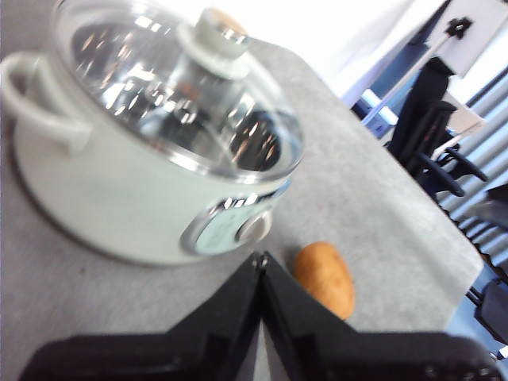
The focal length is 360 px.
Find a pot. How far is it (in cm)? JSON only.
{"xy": [120, 199], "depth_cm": 26.8}
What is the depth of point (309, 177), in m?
0.64
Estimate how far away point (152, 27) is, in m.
0.37
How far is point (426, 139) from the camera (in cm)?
163.5
